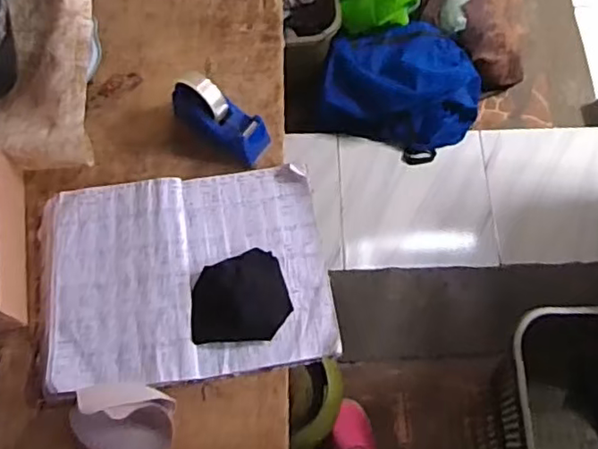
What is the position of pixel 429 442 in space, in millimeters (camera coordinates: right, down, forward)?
(306, 507, 1416)

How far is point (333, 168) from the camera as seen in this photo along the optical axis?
5.292 feet

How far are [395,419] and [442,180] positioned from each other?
0.63 m

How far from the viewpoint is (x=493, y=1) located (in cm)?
159.2

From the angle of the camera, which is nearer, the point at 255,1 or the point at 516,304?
the point at 255,1

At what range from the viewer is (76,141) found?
902mm

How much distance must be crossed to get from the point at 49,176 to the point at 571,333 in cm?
116.0

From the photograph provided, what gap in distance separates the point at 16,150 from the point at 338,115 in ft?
2.99

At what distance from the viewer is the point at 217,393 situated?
0.86 meters

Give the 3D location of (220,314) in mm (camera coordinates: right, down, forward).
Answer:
(-113, 129, 877)

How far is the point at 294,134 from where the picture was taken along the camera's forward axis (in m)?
1.64

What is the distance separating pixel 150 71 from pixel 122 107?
0.08 m

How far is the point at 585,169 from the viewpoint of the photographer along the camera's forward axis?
1638mm

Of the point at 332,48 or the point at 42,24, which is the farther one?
the point at 332,48

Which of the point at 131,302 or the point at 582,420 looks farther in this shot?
the point at 582,420

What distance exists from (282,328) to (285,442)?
15.4cm

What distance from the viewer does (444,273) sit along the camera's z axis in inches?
58.07

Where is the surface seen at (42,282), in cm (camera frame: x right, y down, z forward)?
(-38.7, 8.6, 92.0)

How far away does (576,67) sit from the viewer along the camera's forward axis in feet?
6.02

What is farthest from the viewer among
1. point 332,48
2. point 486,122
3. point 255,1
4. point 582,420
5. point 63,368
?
point 486,122

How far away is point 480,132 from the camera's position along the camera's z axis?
65.63 inches

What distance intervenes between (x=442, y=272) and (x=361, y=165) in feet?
1.19

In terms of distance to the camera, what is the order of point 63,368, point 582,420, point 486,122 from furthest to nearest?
point 486,122
point 582,420
point 63,368
